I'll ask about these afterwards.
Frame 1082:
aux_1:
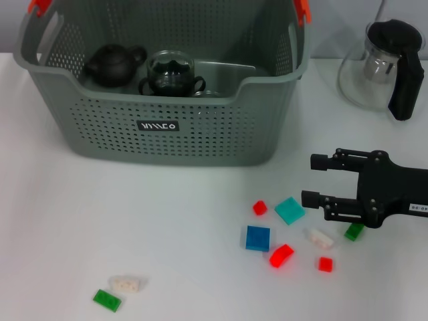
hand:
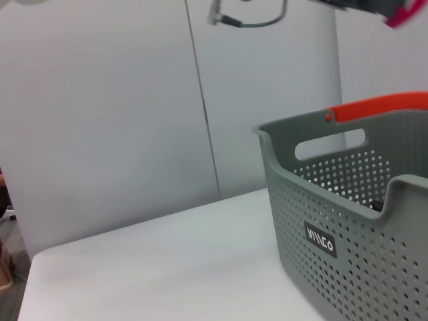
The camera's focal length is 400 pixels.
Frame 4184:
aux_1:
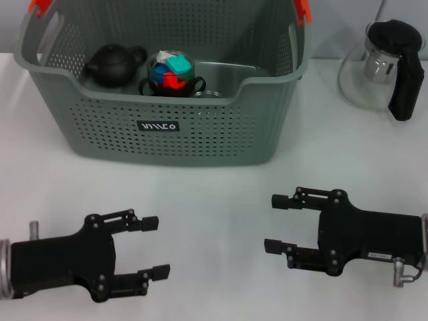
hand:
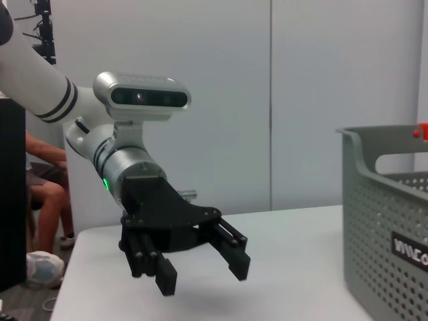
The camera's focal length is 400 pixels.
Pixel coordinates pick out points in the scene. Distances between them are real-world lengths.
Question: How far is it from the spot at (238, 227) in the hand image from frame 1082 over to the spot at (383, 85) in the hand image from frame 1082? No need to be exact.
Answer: I'd say 37 cm.

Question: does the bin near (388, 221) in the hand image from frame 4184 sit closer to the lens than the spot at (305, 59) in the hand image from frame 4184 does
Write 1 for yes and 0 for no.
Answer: 1

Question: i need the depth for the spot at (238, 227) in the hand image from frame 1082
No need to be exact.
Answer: It's 71 cm away.

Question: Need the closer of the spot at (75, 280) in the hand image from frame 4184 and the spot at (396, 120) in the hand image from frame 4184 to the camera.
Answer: The spot at (75, 280) in the hand image from frame 4184, it seems.

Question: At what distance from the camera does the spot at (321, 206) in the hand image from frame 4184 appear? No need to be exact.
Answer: Roughly 88 cm from the viewpoint.

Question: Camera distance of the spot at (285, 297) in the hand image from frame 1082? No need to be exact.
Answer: Around 49 cm.

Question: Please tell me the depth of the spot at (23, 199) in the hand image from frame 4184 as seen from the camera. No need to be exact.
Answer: It's about 77 cm away.

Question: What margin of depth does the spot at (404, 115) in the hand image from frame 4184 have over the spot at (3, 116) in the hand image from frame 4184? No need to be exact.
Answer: Estimated 14 cm.

